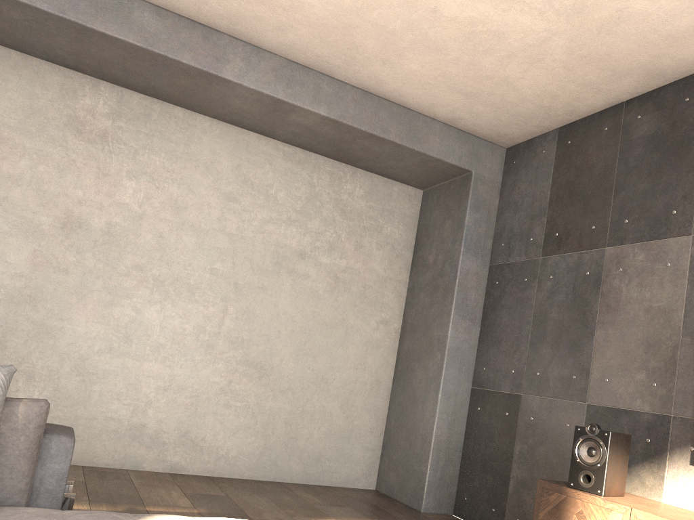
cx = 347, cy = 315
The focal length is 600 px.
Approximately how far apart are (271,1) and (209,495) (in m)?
3.15

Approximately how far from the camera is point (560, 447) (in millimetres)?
3903

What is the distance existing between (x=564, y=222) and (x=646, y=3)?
1.54 meters

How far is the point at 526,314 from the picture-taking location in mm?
4433

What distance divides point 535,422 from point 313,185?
8.55 feet

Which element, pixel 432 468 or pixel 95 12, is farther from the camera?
pixel 432 468

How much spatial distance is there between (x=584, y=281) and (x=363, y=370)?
6.68 ft

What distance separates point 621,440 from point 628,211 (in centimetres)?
151

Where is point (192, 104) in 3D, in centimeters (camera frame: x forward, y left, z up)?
(452, 117, 159)

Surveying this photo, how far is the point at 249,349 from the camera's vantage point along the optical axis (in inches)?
189

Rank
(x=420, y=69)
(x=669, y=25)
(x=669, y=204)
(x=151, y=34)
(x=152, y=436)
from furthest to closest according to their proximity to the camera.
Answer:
(x=152, y=436), (x=420, y=69), (x=151, y=34), (x=669, y=204), (x=669, y=25)

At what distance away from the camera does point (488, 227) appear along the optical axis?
4.95 metres

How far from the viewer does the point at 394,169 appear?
5155 mm

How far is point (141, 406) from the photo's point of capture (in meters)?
4.43

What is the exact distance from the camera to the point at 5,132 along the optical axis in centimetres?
408

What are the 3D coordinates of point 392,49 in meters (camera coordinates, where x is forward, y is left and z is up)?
(3.87, -0.29, 1.72)

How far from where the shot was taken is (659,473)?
10.7 ft

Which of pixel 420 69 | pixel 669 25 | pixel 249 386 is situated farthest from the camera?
pixel 249 386

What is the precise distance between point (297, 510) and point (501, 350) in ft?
6.34

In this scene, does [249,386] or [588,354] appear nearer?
[588,354]

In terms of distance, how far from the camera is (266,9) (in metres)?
3.67

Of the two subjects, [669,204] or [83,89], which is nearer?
[669,204]

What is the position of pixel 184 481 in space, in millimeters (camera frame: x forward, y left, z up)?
(4314, 1175, -1199)
